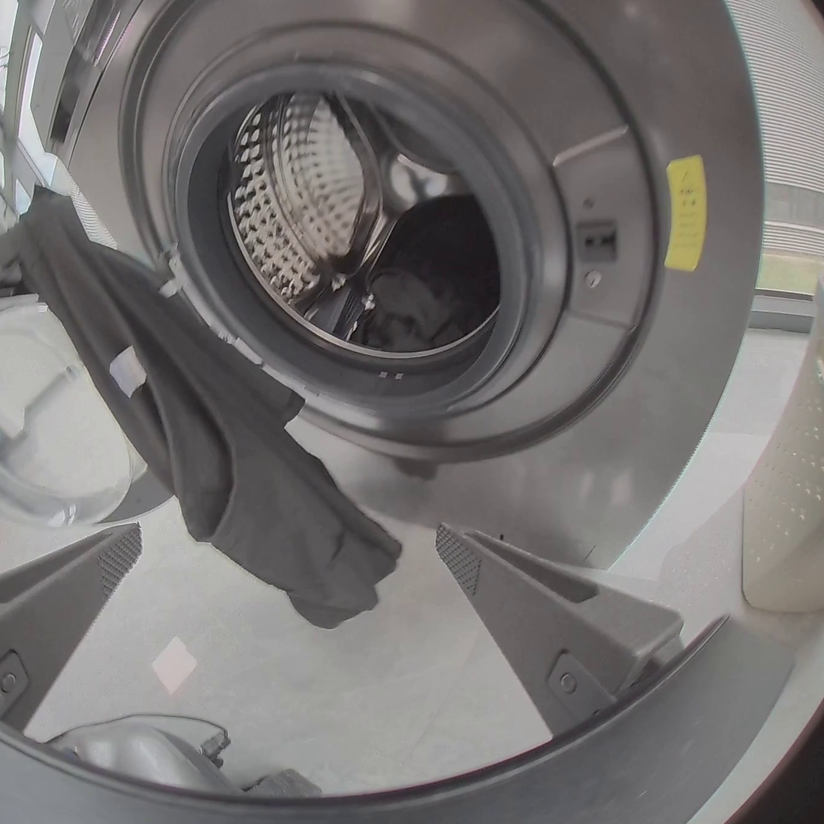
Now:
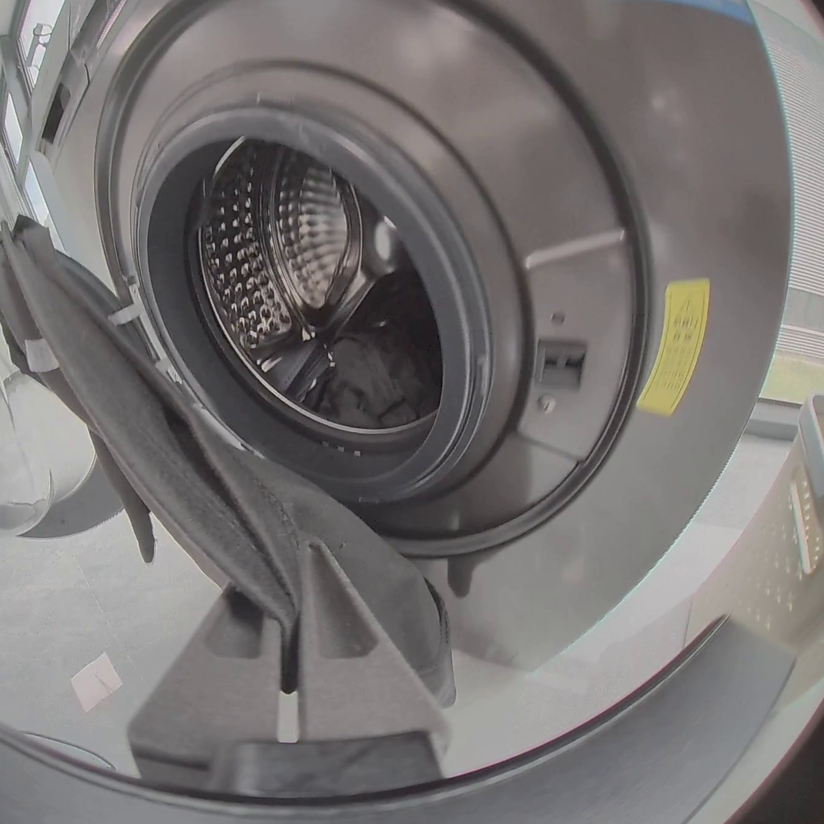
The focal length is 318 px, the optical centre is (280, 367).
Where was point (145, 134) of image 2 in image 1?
[172, 107]
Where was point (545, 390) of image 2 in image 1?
[590, 266]
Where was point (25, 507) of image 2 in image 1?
[104, 494]
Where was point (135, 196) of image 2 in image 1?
[169, 169]
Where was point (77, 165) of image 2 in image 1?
[99, 151]
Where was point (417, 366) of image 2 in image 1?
[456, 288]
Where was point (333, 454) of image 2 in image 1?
[393, 382]
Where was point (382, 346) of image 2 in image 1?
[419, 275]
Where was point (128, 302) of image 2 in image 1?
[170, 276]
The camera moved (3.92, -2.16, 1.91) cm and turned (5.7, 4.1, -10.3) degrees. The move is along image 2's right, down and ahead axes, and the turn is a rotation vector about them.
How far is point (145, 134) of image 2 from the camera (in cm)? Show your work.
In image 1: (172, 107)
Lens distortion: too large to triangulate
Depth ~ 19.7 cm
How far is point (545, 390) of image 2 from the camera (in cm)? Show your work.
In image 1: (590, 266)
Lens distortion: too large to triangulate
Depth ~ 12.0 cm
